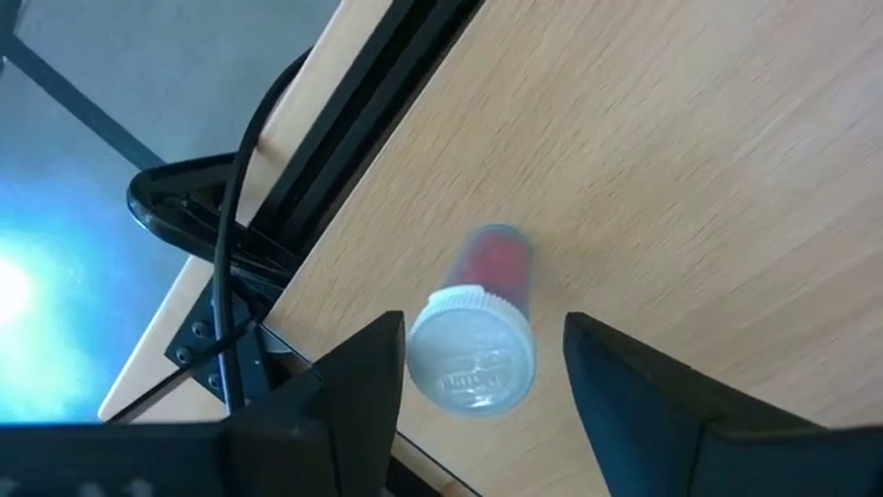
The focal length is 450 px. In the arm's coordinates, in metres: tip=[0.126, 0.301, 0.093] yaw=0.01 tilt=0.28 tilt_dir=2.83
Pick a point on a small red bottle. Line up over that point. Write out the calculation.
Small red bottle: pixel (475, 332)
Going straight down, the gripper lands at: (487, 330)
Error right in the image ≈ 0.001 m
Error up in the image ≈ 0.009 m
Image right, in the arm's axes = (cos(yaw), sin(yaw)) = (cos(0.01), sin(0.01)) = (1.000, 0.010)
Image up, in the arm's axes = (-sin(yaw), cos(yaw)) = (-0.010, 1.000)
Move = error right × image right + error up × image up = 0.001 × (1.000, 0.010) + 0.009 × (-0.010, 1.000) = (0.001, 0.009) m
Goal = tip + move = (0.126, 0.301) + (0.001, 0.009) = (0.127, 0.310) m
Length of the move = √(0.001² + 0.009²) = 0.009 m
Lined up to begin with (within 0.02 m)? 0.009 < 0.02, so yes
